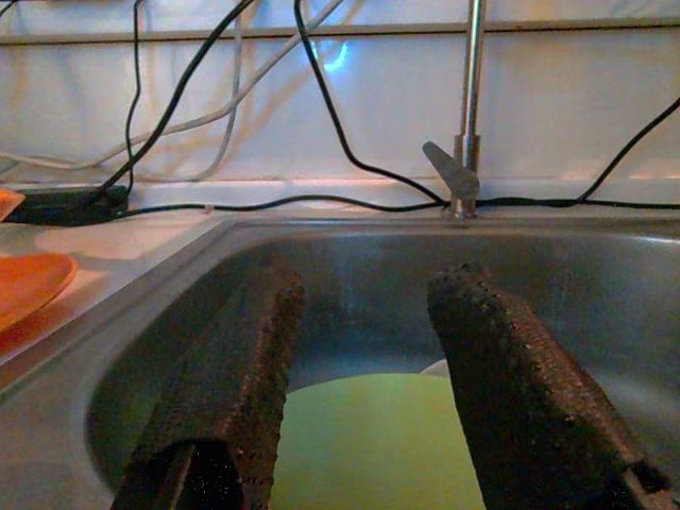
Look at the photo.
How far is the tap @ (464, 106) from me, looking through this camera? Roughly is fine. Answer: 45 centimeters
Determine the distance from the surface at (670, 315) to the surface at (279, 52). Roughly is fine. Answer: 46 centimeters
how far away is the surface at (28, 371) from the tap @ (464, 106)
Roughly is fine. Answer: 43 centimeters
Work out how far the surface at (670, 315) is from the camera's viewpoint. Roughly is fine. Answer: 41 centimeters
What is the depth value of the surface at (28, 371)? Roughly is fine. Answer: 19 centimeters
